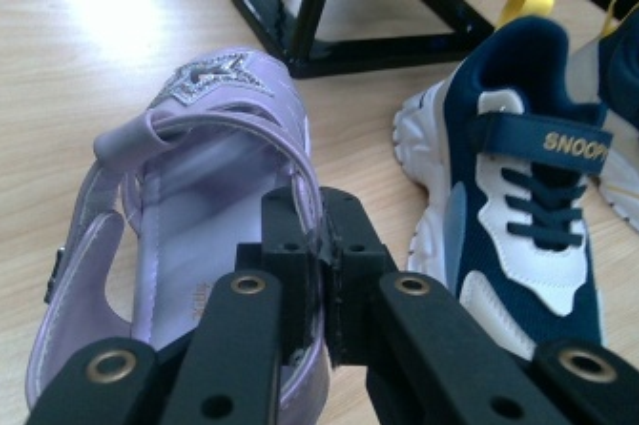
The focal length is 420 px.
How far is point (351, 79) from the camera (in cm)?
34.0
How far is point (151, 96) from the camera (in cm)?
27.5
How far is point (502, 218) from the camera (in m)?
0.201
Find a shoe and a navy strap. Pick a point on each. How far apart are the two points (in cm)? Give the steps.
Shoe: at (500, 145), depth ≈ 19.5 cm
Navy strap: at (554, 141), depth ≈ 18.9 cm
Gap across the image ≈ 2.1 cm
Depth gap = 19.5 − 18.9 = 0.6 cm
Straight-line distance = √(gap across the image² + depth gap²) = √(2.1² + 0.6²) = 2.2 cm
